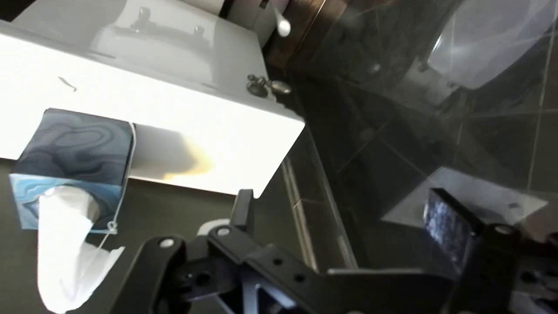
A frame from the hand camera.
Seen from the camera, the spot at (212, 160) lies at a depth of 0.567 meters.
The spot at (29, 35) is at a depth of 0.399 meters.
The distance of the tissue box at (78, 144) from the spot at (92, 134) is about 0.027 meters.
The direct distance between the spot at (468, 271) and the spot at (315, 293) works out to 0.044 meters.
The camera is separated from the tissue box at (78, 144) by 0.428 meters.
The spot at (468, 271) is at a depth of 0.087 meters.
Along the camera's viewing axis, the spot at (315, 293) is 0.076 meters out.
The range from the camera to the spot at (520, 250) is 0.108 meters.
